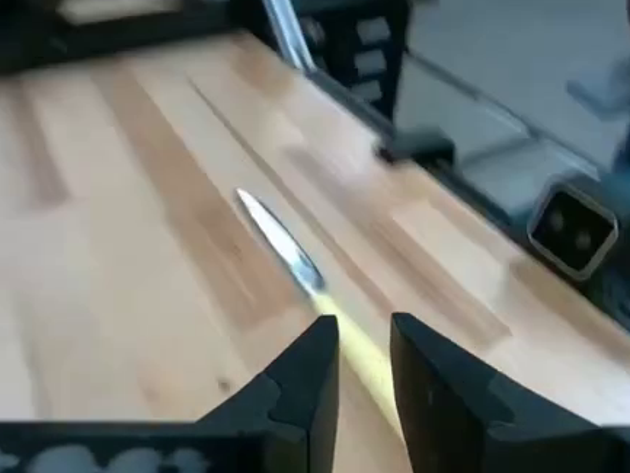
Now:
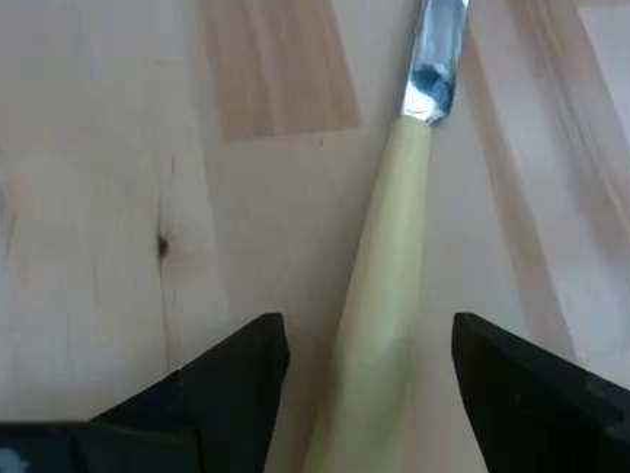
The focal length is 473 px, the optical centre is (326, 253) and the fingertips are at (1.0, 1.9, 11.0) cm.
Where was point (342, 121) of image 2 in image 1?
[290, 309]
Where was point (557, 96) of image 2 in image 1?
[399, 261]
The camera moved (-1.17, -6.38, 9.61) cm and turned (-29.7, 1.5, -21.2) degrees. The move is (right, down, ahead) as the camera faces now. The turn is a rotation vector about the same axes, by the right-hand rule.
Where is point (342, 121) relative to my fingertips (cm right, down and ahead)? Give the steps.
In image 1: (290, 309)
Lens distortion: small
Without the rotation = (290, 309) rotated by (29.7, -1.5, 21.2) degrees = (303, 37)
Disparity in y = 37 - 121 = -84 px
Pixels from centre = 37 - 253 = -216 px
Depth = (focal length * move down - pixels from centre * move ahead) / disparity = (473 * (-6.38) - (-216) * 9.61) / (-84) = (-3017.74 - (-2075.76)) / (-84) = -941.98 / (-84) = 11.2 cm
Right of the camera = (x - centre x) * depth / focal length = (342 - 326) * 11.2 / 473 = 0.4 cm
Down from the camera = (y - centre y) * depth / focal length = (121 - 253) * 11.2 / 473 = -3.1 cm
From the fingertips = (right, down, depth) - fingertips = (0.4, -3.1, 11.2) - (1.0, 1.9, 11.0) = (-0.6, -5.0, 0.2) cm
Between the fingers? no
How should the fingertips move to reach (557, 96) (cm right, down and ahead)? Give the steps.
In image 1: (399, 261)
Lens distortion: small
Without the rotation = (399, 261) rotated by (29.7, -1.5, 21.2) degrees = (435, 30)
Disparity in x = 435 - 557 = -122 px
Pixels from centre = 435 - 326 = 109 px
Depth = (focal length * move right - pixels from centre * move ahead) / disparity = (473 * (-1.17) - 109 * 9.61) / (-122) = (-553.41 - 1047.49) / (-122) = -1600.9 / (-122) = 13.1 cm
Right of the camera = (x - centre x) * depth / focal length = (557 - 326) * 13.1 / 473 = 6.4 cm
Down from the camera = (y - centre y) * depth / focal length = (96 - 253) * 13.1 / 473 = -4.3 cm
From the fingertips = (right, down, depth) - fingertips = (6.4, -4.3, 13.1) - (1.0, 1.9, 11.0) = (5.4, -6.2, 2.1) cm
Between the fingers? no
